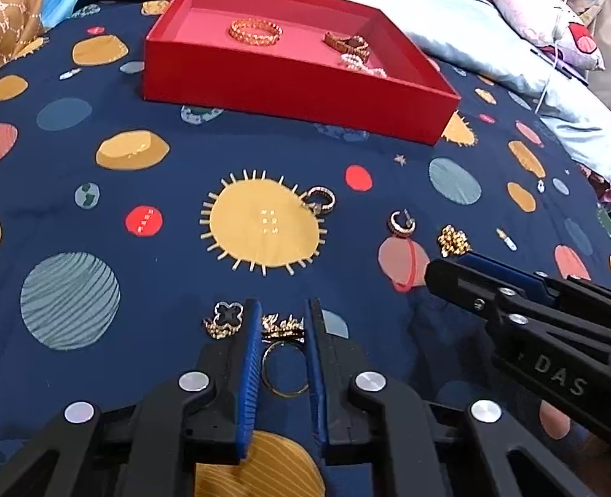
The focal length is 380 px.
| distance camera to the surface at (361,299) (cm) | 19.0 |
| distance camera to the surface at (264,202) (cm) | 21.2 |
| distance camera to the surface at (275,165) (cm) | 23.3 |
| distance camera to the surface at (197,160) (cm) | 21.8 |
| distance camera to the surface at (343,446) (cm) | 6.6 |
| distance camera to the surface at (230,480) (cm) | 12.1 |
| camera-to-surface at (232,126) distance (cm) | 24.5 |
